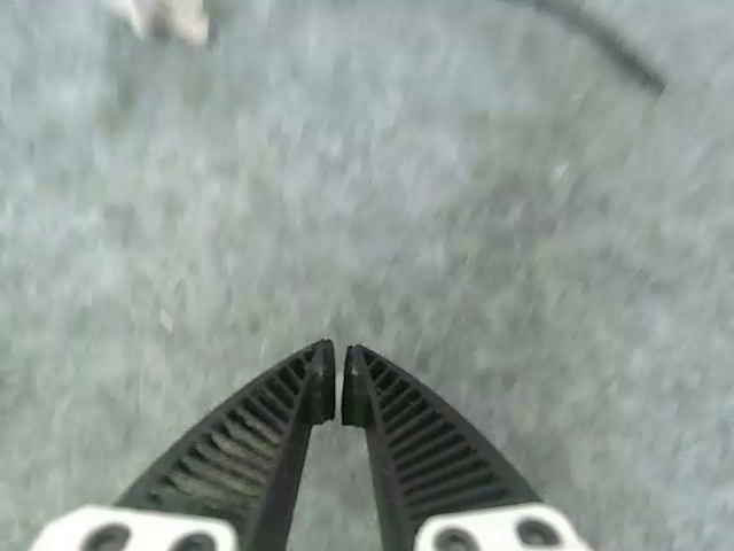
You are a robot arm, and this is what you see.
### Tell me how far into the scene the spot at (133, 84) sits, measured from the camera.
15.3 cm

### What's the range from the camera to the spot at (656, 412)?
15.7 cm

### Which has the larger distance to the camera, the spot at (235, 510) or the spot at (373, 234)?
the spot at (373, 234)

### Judging from the image, how far is the spot at (373, 234) from the spot at (656, 412)?
10.1 cm

